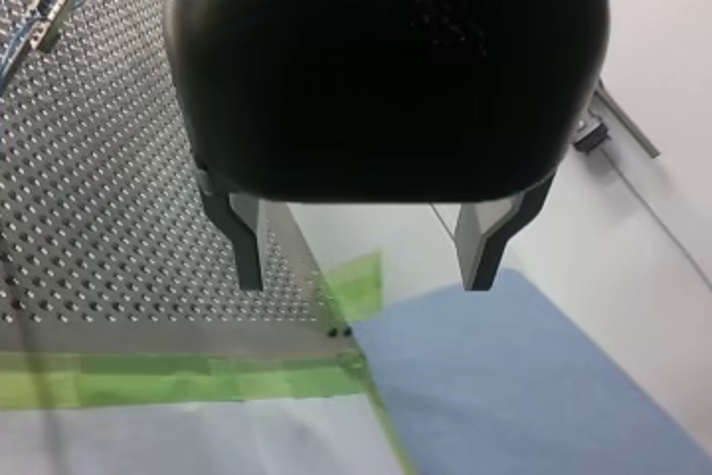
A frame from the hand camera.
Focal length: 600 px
(1) Range to the green tape near column 353, row 282? Give it in cm. Number only.
Solution: 74.8
(2) Could a parallel gripper set to 2.7 cm close around the green tape near column 353, row 282? Answer yes or no.
Solution: No
